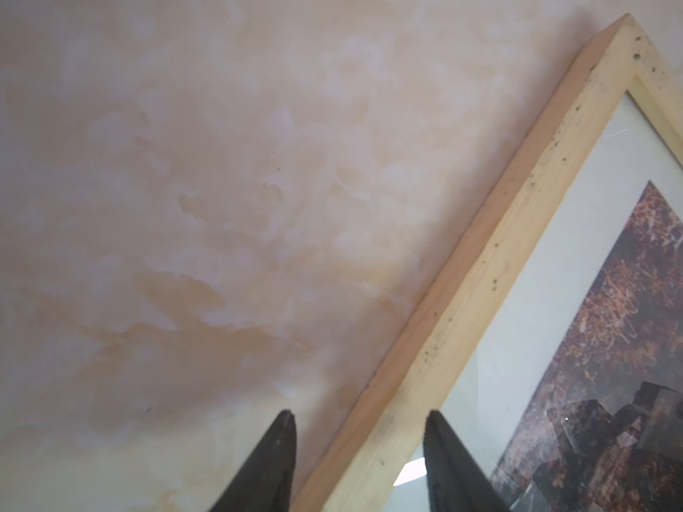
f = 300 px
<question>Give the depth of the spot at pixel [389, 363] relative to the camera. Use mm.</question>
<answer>Roughly 125 mm</answer>
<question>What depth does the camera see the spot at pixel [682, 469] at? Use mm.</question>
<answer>Roughly 153 mm</answer>
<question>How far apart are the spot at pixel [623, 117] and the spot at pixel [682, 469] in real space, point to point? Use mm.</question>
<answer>Roughly 183 mm</answer>
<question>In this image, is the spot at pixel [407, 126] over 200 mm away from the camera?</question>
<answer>No</answer>
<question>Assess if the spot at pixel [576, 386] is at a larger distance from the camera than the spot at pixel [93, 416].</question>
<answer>Yes</answer>
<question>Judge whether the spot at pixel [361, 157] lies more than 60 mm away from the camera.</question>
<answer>Yes</answer>
